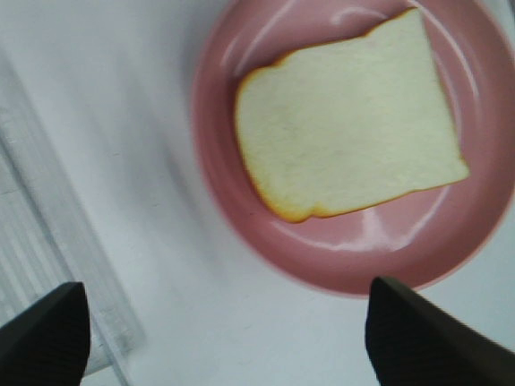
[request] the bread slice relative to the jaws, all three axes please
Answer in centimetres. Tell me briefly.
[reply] Move 7.1 cm to the right, 1.9 cm up and 15.3 cm forward.
